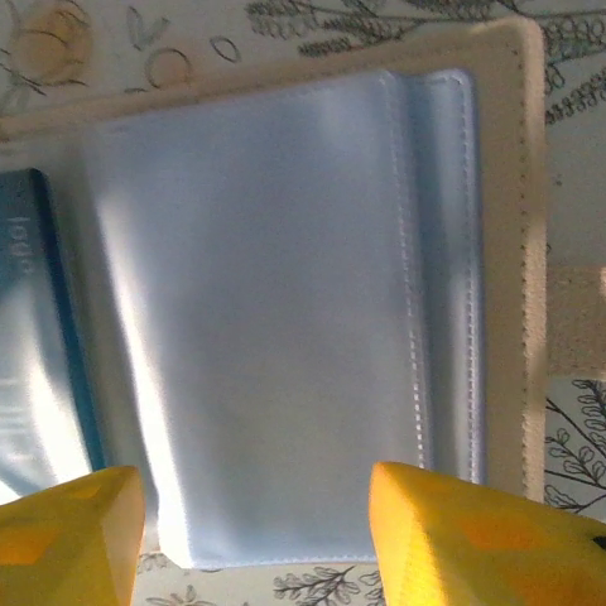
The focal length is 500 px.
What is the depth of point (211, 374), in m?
0.102
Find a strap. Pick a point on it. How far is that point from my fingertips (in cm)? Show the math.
Where the fingertips would meet: pixel (257, 490), depth ≈ 9.3 cm
Strap: pixel (599, 306), depth ≈ 9.0 cm
Ahead = object depth − fingertip depth = 9.0 − 9.3 = -0.3 cm
Right of the fingertips ≈ 6.3 cm
Down from the fingertips ≈ -3.5 cm
Straight-line distance = √(ahead² + right² + down²) = √((-0.3)² + 6.3² + (-3.5)²) = 7.2 cm
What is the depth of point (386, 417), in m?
0.103
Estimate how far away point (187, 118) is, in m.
0.094
